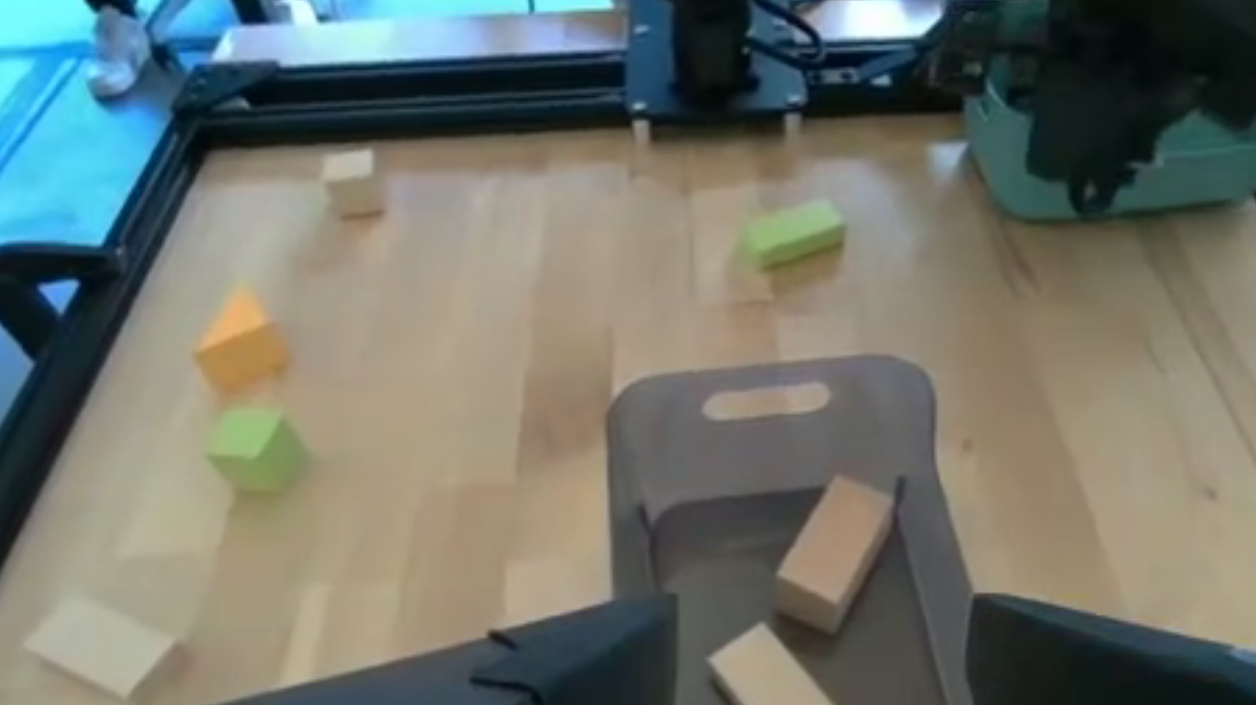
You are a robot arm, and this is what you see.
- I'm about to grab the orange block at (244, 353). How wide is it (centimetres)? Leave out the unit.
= 4.5
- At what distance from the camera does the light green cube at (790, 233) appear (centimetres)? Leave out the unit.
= 56.0
